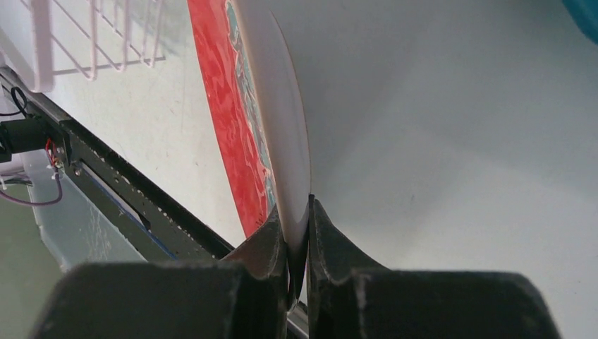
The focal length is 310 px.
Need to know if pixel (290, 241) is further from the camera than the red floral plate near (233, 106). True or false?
false

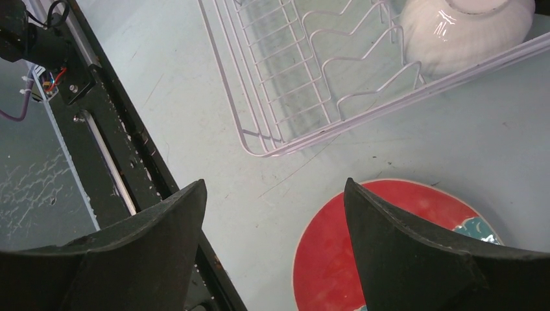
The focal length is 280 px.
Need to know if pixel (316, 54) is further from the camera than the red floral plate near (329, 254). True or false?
true

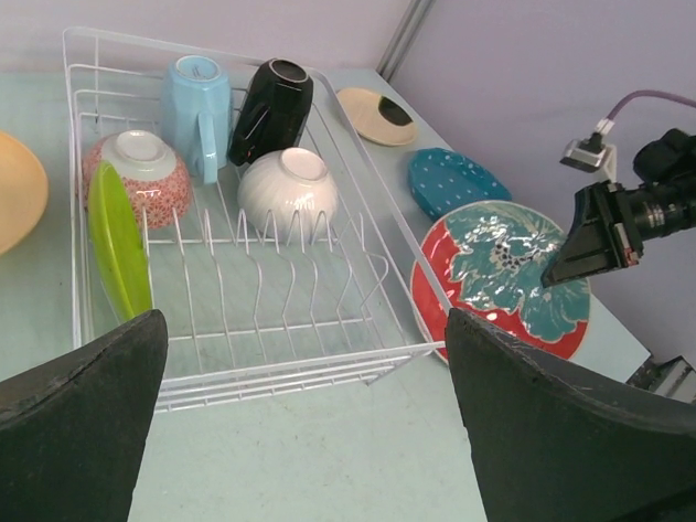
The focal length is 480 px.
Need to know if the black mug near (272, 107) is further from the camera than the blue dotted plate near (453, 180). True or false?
false

